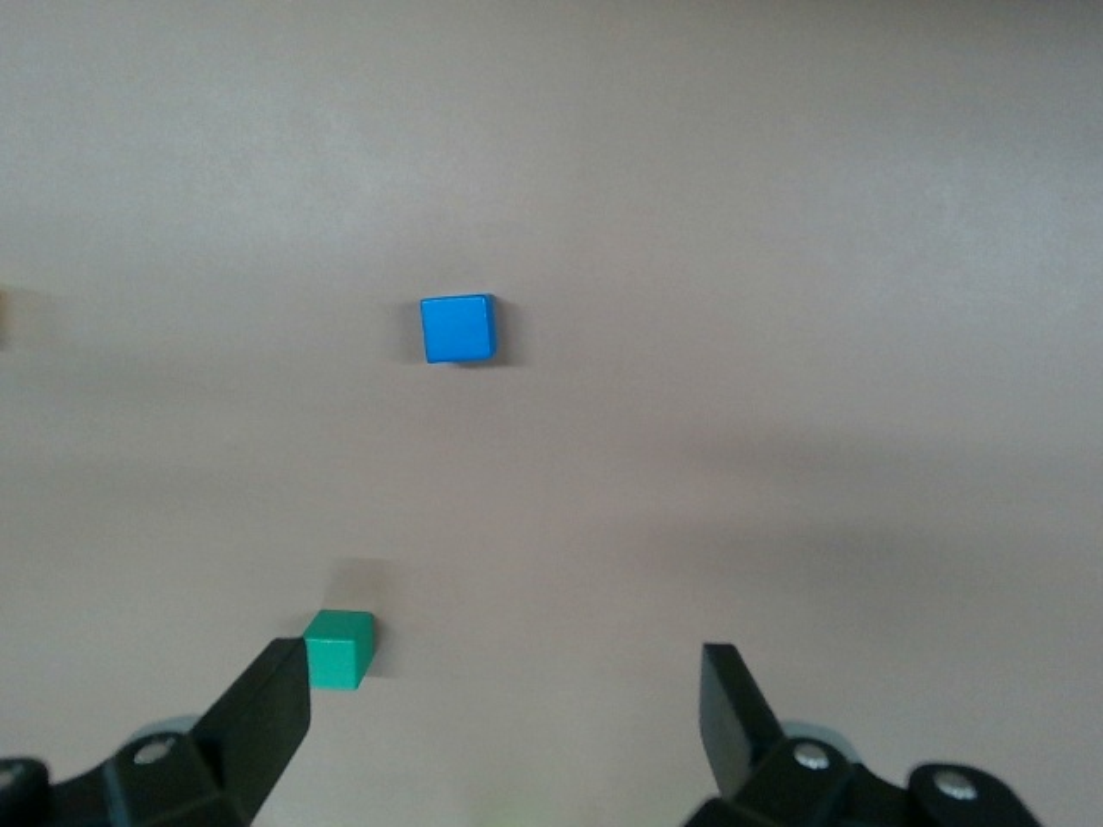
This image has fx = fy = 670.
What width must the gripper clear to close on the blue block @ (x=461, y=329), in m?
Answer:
0.055 metres
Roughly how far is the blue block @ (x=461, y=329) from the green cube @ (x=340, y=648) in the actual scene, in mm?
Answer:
294 millimetres
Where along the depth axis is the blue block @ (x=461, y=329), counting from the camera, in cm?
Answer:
50.7 centimetres
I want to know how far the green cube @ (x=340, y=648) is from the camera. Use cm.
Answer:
56.8 centimetres
